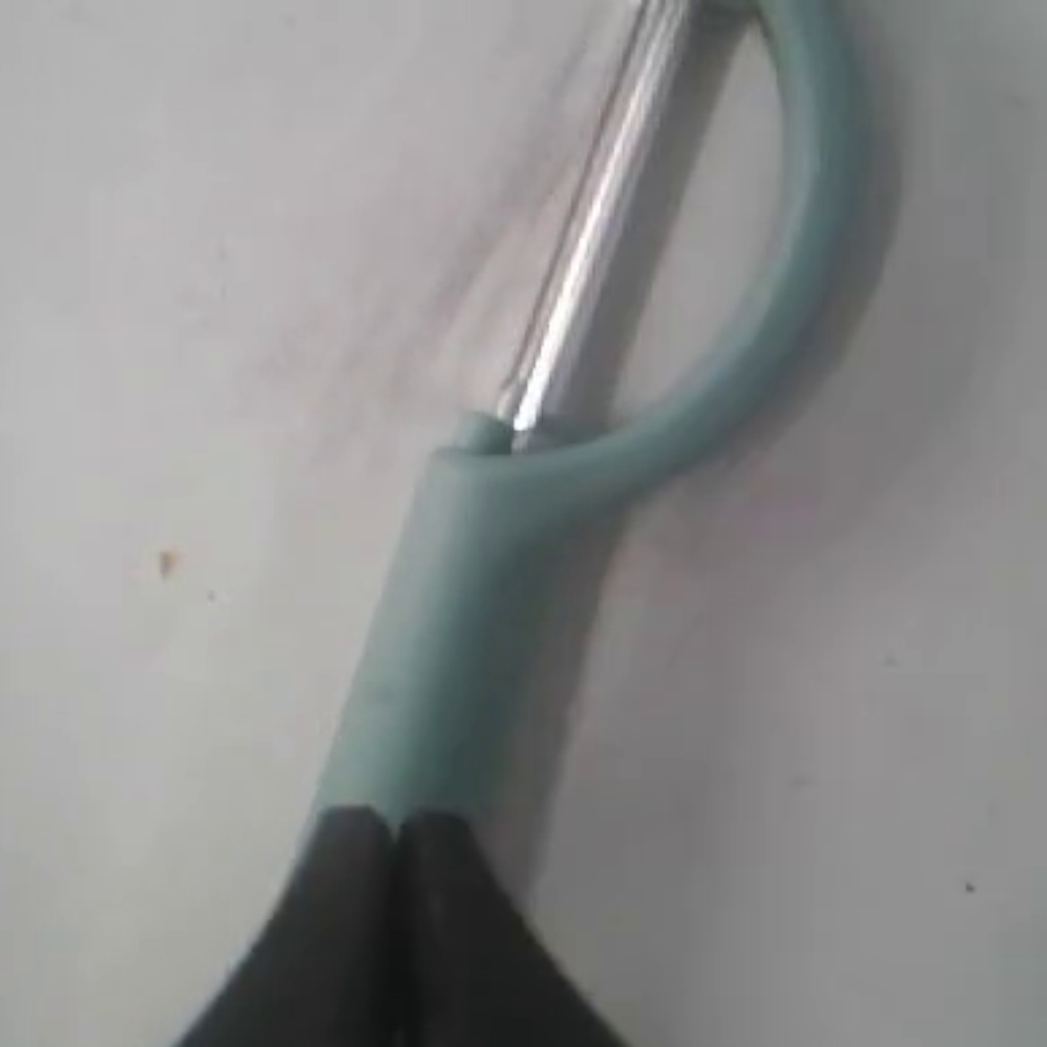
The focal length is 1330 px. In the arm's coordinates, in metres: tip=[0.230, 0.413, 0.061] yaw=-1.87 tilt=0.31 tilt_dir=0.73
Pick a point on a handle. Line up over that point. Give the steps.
Handle: at (420, 745)
Spot straight below the gripper: (449, 811)
Error right in the picture: about -0.003 m
Error up in the picture: about 0.009 m
Picture right, in the arm's axes = (cos(yaw), sin(yaw)) = (cos(-1.87), sin(-1.87)) = (-0.295, -0.956)
Picture up, in the arm's axes = (-sin(yaw), cos(yaw)) = (0.956, -0.295)
Move = error right * picture right + error up * picture up = -0.003 * (-0.295, -0.956) + 0.009 * (0.956, -0.295) = (0.009, 0.000) m
Goal = tip + move = (0.230, 0.413) + (0.009, 0.000) = (0.239, 0.413) m
Length of the move = sqrt(0.009^2 + 0.000^2) = 0.009 m
Lined up before moving (within 0.02 m)? 0.009 < 0.02, so yes
